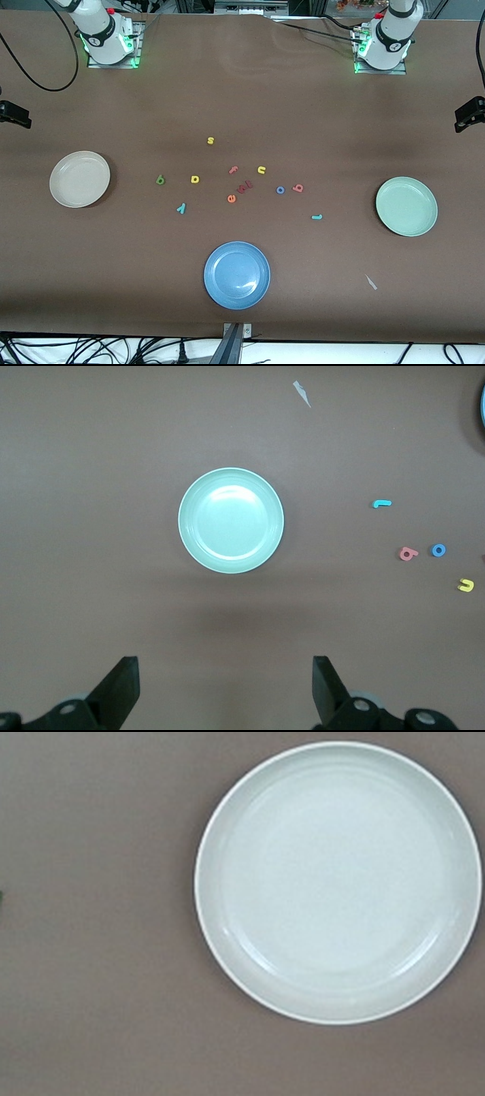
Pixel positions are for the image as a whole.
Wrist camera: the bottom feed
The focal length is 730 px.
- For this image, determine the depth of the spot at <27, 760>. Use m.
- 0.528m
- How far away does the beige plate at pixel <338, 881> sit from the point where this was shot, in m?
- 0.523m
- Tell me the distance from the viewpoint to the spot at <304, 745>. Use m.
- 0.502m
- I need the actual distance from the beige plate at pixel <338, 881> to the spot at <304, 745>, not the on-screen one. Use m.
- 0.097m
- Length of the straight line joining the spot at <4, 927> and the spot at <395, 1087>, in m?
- 0.320m
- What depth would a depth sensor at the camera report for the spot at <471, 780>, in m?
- 0.502m
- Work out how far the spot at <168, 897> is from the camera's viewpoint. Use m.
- 0.541m
